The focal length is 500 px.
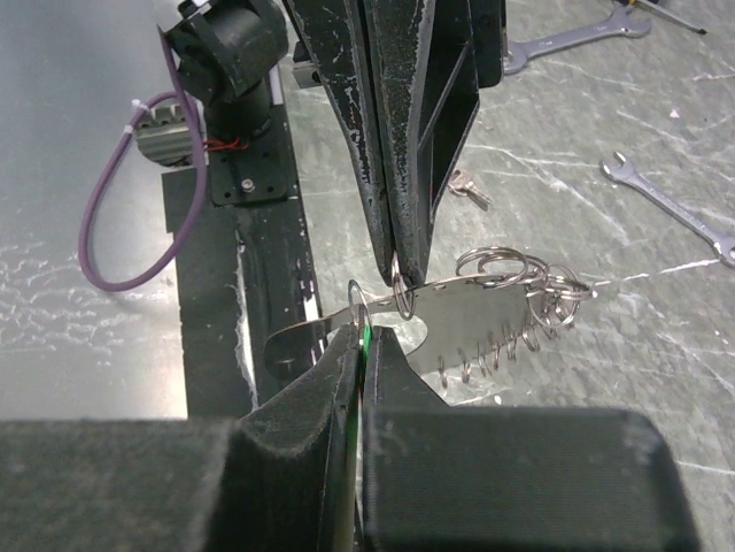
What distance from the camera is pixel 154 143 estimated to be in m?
0.495

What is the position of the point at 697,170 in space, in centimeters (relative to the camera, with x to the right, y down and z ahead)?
(36.0, -11.5, 52.4)

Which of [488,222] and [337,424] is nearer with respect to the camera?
[337,424]

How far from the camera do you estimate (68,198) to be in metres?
0.477

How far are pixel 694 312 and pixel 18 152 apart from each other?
671 millimetres

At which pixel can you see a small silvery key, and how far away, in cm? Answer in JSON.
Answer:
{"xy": [464, 188], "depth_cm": 49.9}

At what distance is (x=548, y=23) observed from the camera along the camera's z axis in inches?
23.45

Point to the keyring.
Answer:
(479, 311)

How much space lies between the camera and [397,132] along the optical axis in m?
0.132

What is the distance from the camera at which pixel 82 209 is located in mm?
473

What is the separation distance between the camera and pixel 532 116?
54.0cm

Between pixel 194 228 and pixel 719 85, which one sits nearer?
pixel 194 228

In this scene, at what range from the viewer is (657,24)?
60.5 centimetres

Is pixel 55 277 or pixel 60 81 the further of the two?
pixel 60 81

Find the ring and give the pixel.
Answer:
(402, 297)

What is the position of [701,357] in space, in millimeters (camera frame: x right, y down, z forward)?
(310, 75, 446)

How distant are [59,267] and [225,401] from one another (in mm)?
196

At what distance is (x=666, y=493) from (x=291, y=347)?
415 millimetres

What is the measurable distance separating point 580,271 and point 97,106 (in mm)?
513

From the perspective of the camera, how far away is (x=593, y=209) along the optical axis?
19.66 inches

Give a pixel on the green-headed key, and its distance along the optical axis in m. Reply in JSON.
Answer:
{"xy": [362, 340], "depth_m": 0.127}
